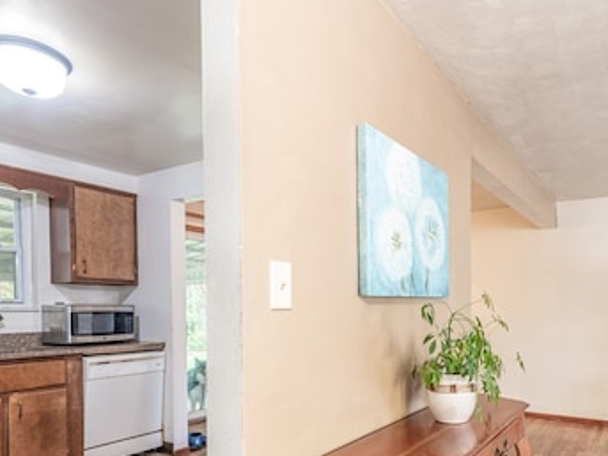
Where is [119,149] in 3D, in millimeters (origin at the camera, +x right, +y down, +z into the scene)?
(-1343, -548, 3863)

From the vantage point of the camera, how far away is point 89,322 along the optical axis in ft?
12.6

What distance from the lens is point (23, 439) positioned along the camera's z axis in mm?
3154

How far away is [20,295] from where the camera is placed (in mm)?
3908

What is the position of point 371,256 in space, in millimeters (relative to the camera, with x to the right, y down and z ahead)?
(243, 105, 1664)

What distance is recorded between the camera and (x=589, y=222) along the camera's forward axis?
464 centimetres

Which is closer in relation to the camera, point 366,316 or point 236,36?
point 236,36

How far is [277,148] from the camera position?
1.37 meters

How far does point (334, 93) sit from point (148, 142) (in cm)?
238

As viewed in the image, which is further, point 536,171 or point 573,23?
point 536,171

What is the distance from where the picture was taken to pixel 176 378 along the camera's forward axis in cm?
406

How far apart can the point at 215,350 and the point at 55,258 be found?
3.29 meters

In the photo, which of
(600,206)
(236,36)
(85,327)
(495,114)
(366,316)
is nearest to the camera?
(236,36)

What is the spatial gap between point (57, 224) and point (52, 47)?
1.98 m

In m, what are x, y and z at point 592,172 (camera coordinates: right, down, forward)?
(2.39, -0.45, 3.80)

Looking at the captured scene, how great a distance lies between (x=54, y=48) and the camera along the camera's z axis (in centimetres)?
244

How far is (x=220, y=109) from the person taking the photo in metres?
1.29

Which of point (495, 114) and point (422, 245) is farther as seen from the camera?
point (495, 114)

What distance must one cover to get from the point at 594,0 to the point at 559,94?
0.79 meters

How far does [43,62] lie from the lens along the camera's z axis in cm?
238

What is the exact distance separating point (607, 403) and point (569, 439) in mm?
774

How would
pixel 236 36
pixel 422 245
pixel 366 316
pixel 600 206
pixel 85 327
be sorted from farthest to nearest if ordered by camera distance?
pixel 600 206 > pixel 85 327 > pixel 422 245 > pixel 366 316 > pixel 236 36

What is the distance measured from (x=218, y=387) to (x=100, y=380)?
2.84m
